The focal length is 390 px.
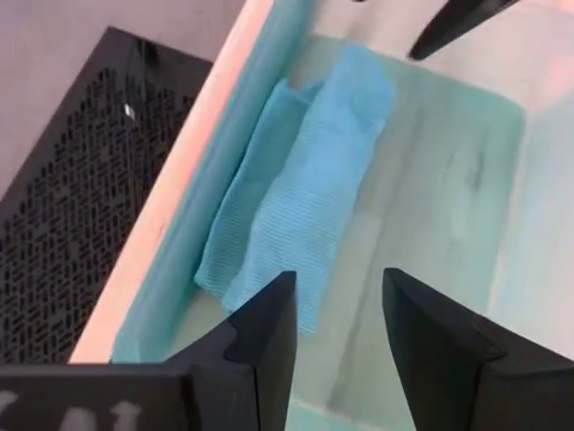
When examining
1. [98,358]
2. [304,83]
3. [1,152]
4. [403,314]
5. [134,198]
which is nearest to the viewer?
[403,314]

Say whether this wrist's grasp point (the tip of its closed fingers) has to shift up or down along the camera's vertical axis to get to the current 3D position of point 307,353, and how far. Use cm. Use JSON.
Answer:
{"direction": "down", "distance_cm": 5.8}

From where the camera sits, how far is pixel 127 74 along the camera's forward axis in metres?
0.580

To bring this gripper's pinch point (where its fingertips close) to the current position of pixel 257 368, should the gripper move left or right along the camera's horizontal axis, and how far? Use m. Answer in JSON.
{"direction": "left", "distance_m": 0.019}

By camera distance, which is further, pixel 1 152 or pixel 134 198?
pixel 1 152

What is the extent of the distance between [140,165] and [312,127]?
397 millimetres

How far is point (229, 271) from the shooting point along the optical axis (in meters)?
0.215

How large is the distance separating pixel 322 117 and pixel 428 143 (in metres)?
0.085

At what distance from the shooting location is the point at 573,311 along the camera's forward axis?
222 millimetres

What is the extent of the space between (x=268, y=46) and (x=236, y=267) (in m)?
0.132

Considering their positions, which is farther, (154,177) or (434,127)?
(154,177)

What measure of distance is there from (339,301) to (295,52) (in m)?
0.170

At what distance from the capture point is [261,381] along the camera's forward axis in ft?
0.195

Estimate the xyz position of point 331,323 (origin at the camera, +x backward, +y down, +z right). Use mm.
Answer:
(-222, 62, 26)

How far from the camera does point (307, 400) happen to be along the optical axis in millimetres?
209

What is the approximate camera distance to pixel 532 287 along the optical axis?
0.739 ft

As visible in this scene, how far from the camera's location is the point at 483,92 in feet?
0.868

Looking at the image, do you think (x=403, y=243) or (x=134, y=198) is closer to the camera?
(x=403, y=243)

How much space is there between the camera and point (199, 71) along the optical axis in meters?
0.587

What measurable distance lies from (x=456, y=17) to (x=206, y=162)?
0.134 meters

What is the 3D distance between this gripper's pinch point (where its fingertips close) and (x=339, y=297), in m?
0.122

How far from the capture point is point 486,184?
246 mm

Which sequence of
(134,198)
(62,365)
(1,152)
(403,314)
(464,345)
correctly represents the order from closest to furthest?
(62,365), (464,345), (403,314), (134,198), (1,152)

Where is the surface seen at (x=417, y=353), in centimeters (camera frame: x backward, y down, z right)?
(-7.9, 2.9, 2.7)

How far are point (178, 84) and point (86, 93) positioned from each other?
0.132 metres

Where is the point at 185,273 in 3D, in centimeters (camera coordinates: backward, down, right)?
(-21.6, 3.2, -5.6)

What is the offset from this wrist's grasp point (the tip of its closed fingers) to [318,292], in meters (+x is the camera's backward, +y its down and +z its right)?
(-0.087, 0.019, 0.002)
